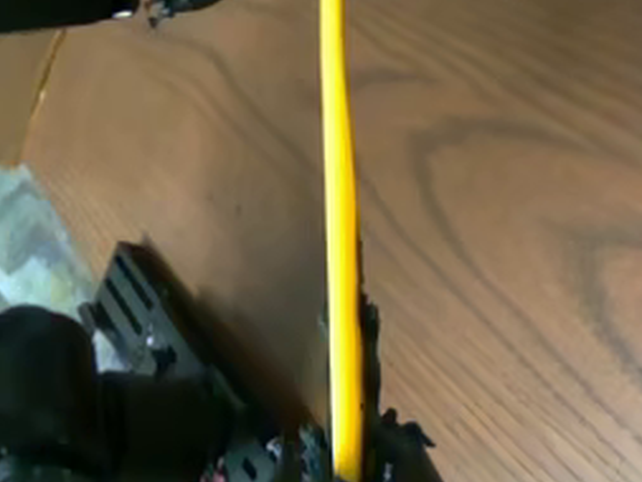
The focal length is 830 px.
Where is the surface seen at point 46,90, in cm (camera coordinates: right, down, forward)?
(-29.8, -16.5, 89.1)

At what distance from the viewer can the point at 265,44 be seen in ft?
1.81

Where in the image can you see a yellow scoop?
(336, 135)

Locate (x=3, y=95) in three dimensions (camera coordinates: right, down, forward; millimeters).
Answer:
(-348, -161, 899)

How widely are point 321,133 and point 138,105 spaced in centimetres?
26.8

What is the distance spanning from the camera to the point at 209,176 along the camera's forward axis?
573mm

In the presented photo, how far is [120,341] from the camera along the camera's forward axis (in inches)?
22.46

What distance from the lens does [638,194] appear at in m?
0.31

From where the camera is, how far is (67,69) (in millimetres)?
853

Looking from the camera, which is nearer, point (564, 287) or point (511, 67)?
point (564, 287)

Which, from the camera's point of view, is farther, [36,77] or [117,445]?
[36,77]

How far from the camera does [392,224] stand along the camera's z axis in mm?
420

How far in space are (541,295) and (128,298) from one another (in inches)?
13.02

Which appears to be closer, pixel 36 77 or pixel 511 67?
pixel 511 67

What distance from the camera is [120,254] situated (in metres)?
0.62

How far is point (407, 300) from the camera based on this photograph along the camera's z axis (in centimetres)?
40.0

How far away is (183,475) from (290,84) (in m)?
0.24
